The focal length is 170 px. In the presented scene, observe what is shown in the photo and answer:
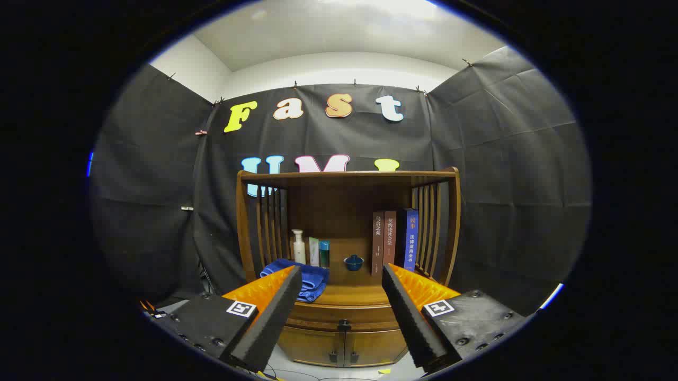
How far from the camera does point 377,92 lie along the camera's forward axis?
1.12 m

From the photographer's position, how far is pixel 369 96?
1.11 metres

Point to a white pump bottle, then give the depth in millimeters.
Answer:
[299,246], 621 millimeters

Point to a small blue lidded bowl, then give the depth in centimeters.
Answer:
(353, 263), 59.9 centimeters

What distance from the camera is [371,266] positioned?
2.111 feet

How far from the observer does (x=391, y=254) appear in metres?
0.55

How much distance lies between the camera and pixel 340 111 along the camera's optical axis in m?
1.10

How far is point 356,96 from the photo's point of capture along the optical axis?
3.656 feet

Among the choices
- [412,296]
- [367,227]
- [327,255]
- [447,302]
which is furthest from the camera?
[367,227]

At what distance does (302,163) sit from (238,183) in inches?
27.90

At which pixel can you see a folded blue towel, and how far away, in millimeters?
[312,280], 430 millimeters

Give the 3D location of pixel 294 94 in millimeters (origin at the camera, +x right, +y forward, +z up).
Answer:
(-386, 1118, 948)

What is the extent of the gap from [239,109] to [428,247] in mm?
1691

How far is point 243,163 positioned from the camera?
1093mm

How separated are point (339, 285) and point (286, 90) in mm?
1565

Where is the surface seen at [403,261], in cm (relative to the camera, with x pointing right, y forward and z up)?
(20.9, 53.8, -25.1)

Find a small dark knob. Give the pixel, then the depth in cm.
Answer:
(344, 322), 34.4 cm

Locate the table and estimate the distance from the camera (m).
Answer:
(352, 294), 0.432 m

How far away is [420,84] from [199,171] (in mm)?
2108

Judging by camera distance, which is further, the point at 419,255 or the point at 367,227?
the point at 367,227

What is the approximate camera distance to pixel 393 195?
72.7 cm

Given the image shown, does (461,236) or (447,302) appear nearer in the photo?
(447,302)
